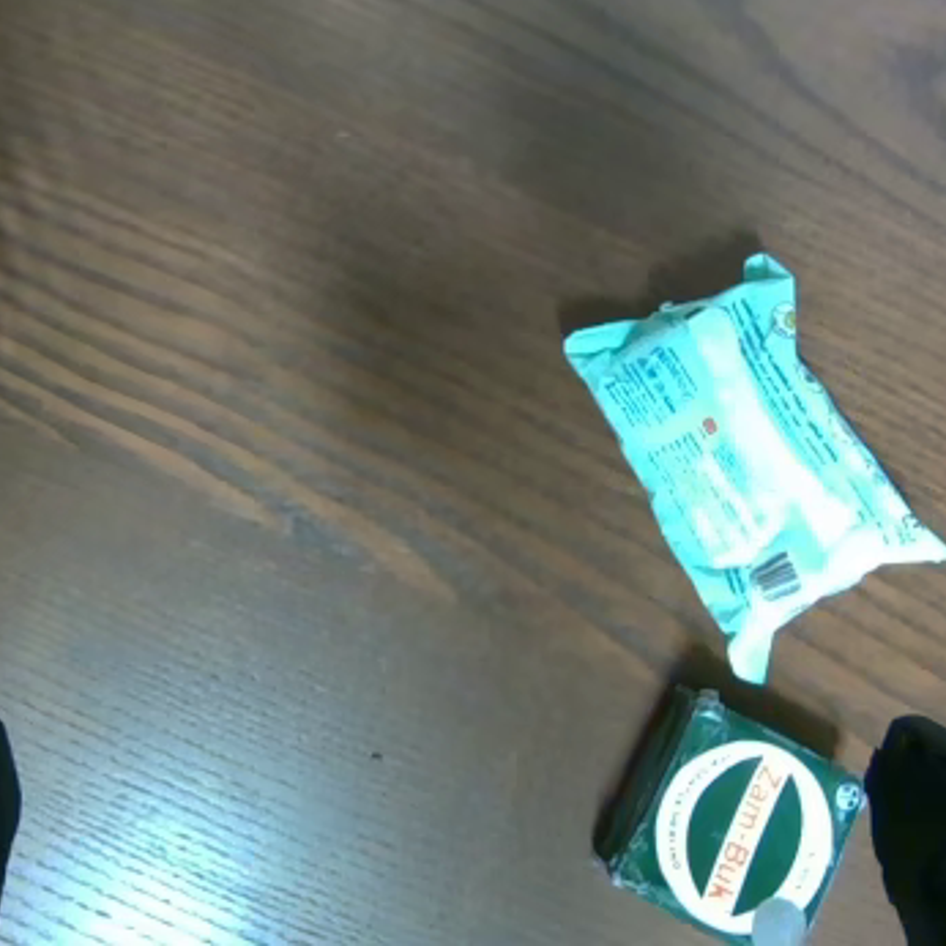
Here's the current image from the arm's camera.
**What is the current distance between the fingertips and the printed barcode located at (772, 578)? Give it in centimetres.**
approximately 20.6 cm

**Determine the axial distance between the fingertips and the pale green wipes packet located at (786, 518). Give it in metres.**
approximately 0.165 m

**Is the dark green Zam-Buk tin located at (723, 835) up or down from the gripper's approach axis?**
down

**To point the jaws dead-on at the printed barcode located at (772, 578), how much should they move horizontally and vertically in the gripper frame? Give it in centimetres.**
right by 10.4 cm; down by 8.2 cm

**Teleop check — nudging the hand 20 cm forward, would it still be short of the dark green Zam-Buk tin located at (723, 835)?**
no

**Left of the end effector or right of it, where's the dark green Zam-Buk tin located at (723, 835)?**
right

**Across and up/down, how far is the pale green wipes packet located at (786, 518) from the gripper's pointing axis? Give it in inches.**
right by 4.2 in; down by 2.5 in

